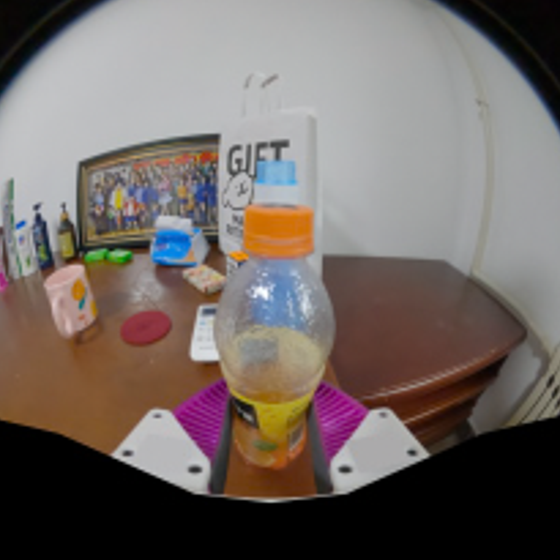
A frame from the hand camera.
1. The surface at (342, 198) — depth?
Roughly 95.4 centimetres.
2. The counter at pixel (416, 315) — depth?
Roughly 64.4 centimetres.
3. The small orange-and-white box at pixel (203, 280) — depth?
Roughly 56.0 centimetres.
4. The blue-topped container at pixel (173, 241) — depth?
Roughly 68.8 centimetres.
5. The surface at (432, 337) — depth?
Roughly 54.9 centimetres.
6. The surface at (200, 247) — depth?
Roughly 69.5 centimetres.
